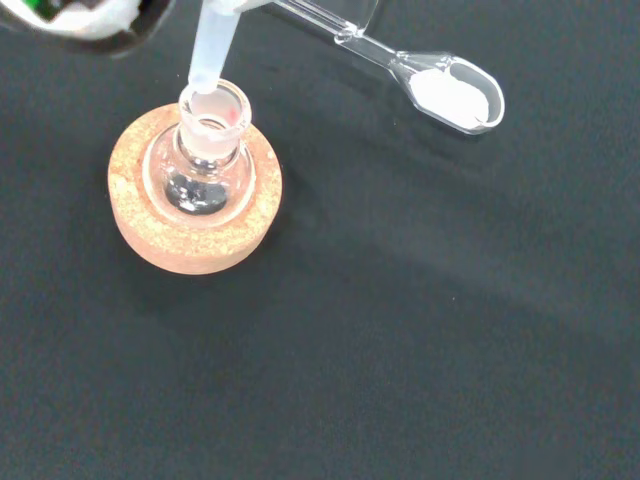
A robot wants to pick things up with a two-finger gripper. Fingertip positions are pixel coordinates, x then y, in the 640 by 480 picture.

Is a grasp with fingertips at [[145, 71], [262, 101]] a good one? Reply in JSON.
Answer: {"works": true}

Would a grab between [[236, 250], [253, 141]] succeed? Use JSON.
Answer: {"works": false, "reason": "finger_hits_object"}

